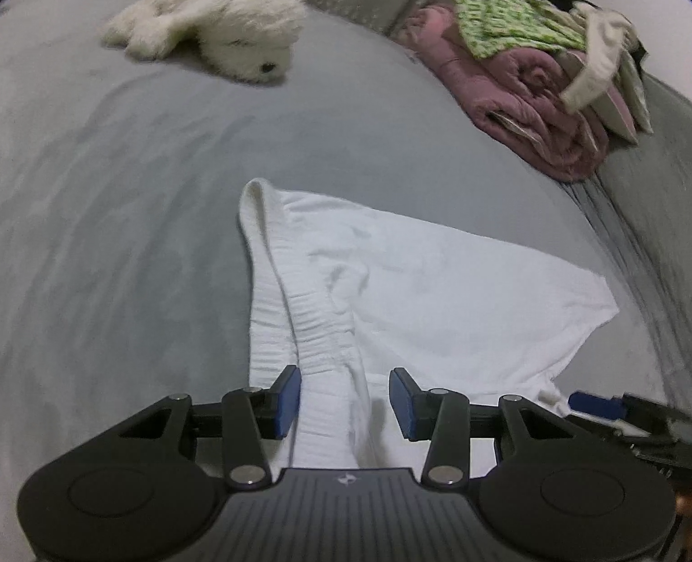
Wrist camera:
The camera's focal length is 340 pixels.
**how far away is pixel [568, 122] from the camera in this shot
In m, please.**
0.741 meters

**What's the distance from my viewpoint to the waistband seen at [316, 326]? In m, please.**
0.177 meters

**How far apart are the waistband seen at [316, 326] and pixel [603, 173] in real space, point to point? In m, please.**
1.155 meters

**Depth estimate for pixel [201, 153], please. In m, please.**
0.230 meters

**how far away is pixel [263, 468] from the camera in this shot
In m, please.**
0.060 meters

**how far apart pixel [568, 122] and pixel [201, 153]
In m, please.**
0.979 meters

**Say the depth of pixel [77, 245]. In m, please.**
0.142 meters

